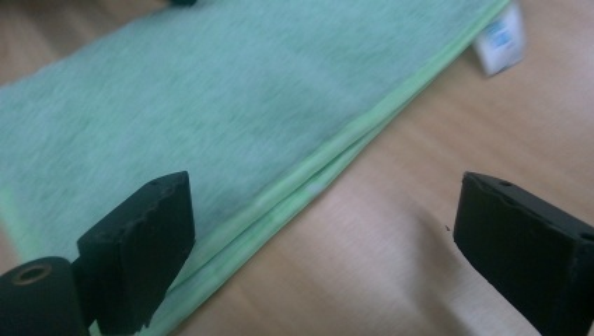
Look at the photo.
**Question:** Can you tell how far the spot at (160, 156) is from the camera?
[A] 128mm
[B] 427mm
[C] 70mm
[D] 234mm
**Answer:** A

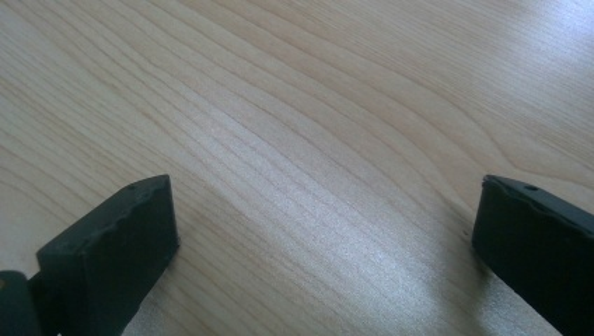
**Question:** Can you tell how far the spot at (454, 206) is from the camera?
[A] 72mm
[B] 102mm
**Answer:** B

